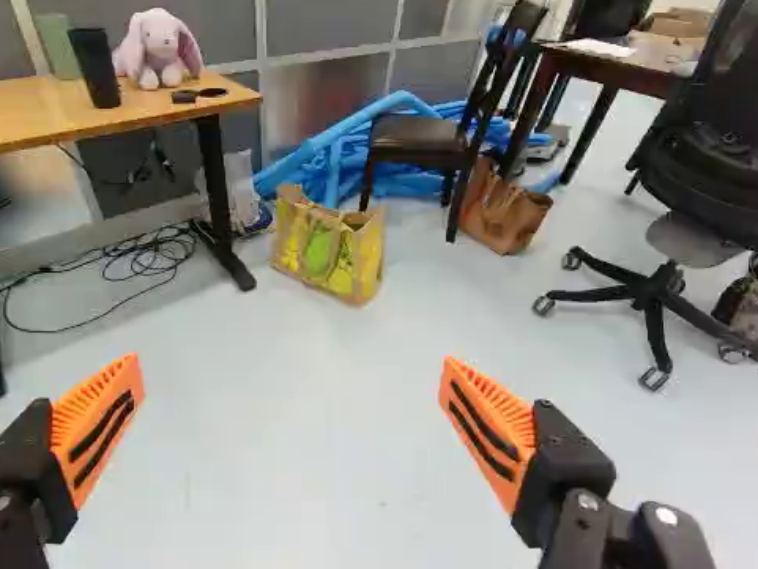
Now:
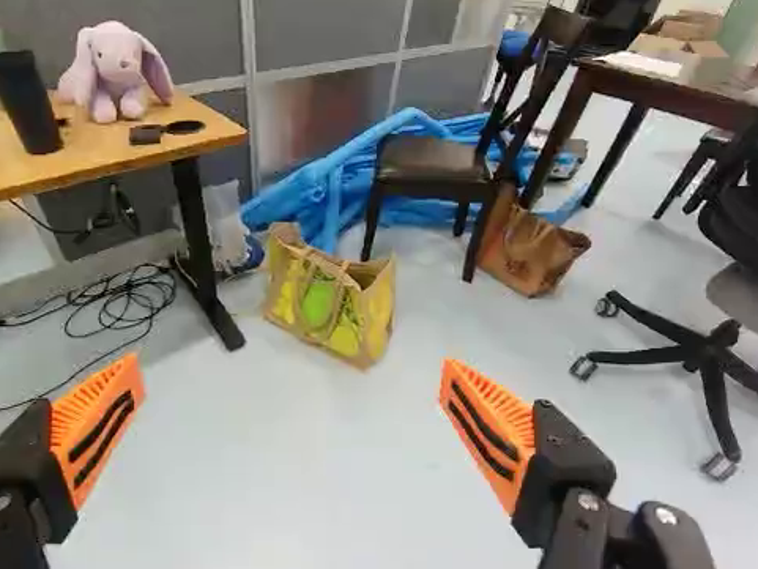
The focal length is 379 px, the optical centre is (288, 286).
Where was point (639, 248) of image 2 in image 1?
[609, 217]
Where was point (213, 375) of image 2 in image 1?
[228, 313]
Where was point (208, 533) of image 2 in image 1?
[229, 415]
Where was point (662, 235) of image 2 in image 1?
[633, 208]
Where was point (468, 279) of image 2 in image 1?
[451, 240]
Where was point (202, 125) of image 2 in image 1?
[227, 91]
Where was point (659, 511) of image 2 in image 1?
on the gripper
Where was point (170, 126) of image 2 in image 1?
[202, 92]
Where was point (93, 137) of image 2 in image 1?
[142, 98]
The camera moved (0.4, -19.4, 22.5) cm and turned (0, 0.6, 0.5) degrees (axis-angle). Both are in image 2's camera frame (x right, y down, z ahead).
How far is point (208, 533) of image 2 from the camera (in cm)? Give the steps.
Match in image 1: (229, 415)
Lens distortion: small
Corrected for the turn = (229, 415) rotated by (0, -0.6, -0.5) degrees = (226, 416)
Shift in y = 416 - 533 = -117 px
Pixels from centre = 416 - 286 = 130 px
Depth = (focal length · move down - pixels from centre · move ahead) / shift = (379 · (-19.4) - 130 · 22.5) / (-117) = (-7352.6 - 2925) / (-117) = -10277.6 / (-117) = 87.8 cm
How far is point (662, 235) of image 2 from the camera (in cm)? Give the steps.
Match in image 1: (633, 208)
Lens distortion: too large to triangulate
Depth ≈ 183.8 cm
